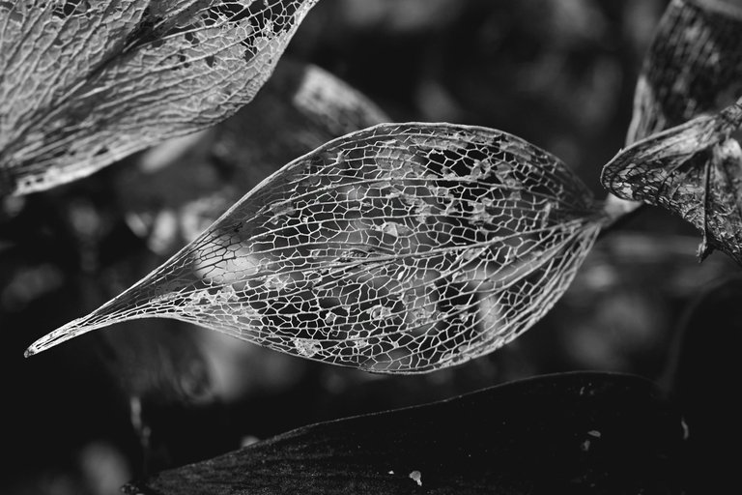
Tell me the width of the lace-like leaf tissue at (x=383, y=251) in the real world. Tell me briefly.
30 mm, roughly.
The lace-like leaf tissue at (x=383, y=251) — real length? Tell me briefly.
Roughly 73 mm at its longest.
Work out how far the lace-like leaf tissue at (x=383, y=251) is from the camera's viewpoint. Tell me briefly.
The lace-like leaf tissue at (x=383, y=251) sits about 151 mm away.
